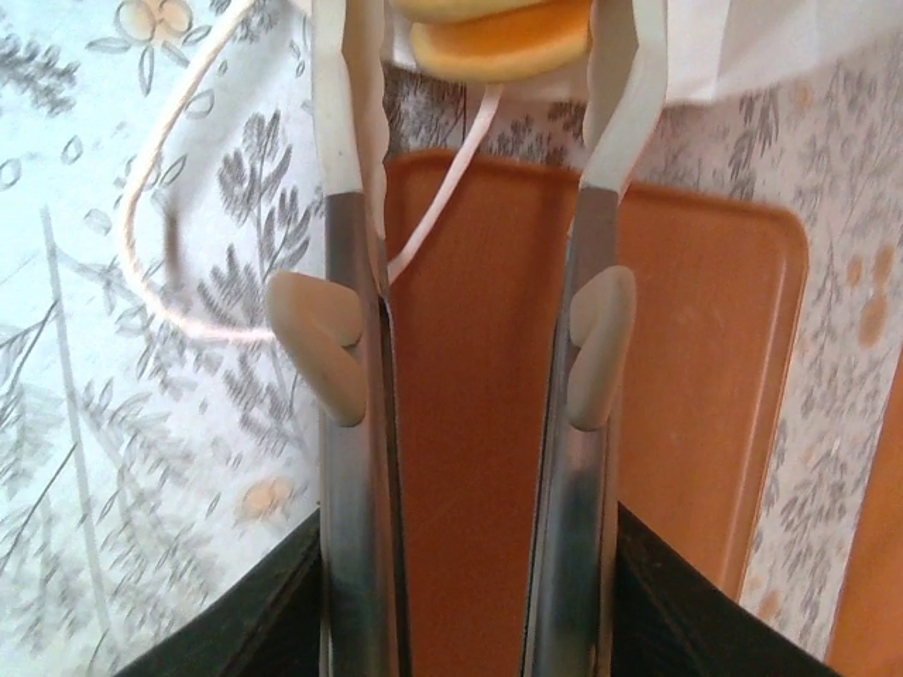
The side of the image the brown tray seen at column 720, row 264 must move toward to reach the fake bread seen at column 531, row 41 is the left.
Considering only the image's vertical axis, the way the brown tray seen at column 720, row 264 lies from the fake bread seen at column 531, row 41 is down.
versus the brown tray seen at column 720, row 264, the fake bread seen at column 531, row 41 in camera depth: closer
